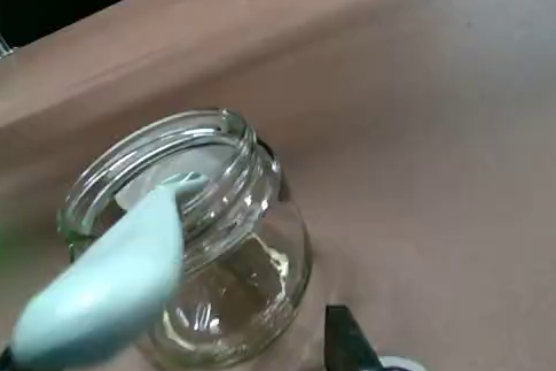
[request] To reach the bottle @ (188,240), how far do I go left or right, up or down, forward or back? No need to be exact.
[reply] left 0 centimeters; up 3 centimeters; back 2 centimeters
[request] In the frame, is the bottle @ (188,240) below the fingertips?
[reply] no
